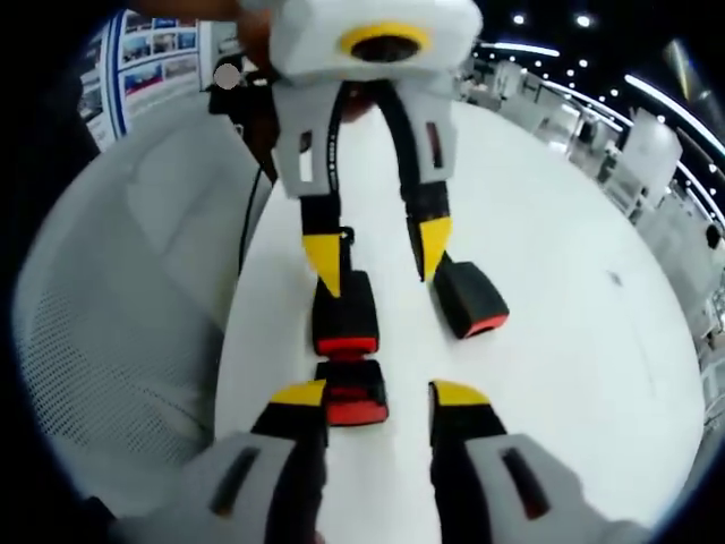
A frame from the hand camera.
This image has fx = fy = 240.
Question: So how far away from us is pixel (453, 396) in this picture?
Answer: Pixel (453, 396) sits about 9.0 centimetres away.

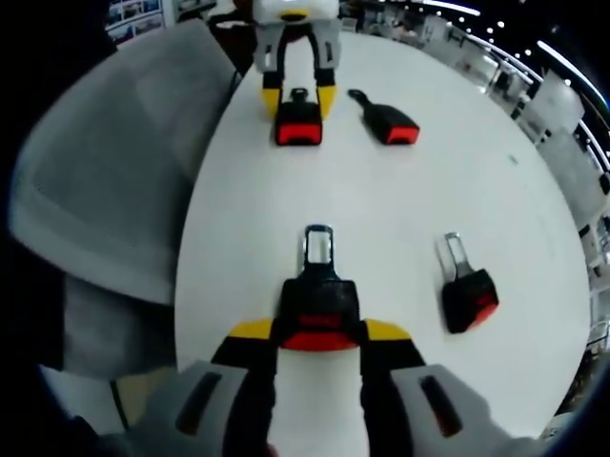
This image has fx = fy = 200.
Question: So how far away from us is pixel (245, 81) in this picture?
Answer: Pixel (245, 81) sits about 30.0 centimetres away.

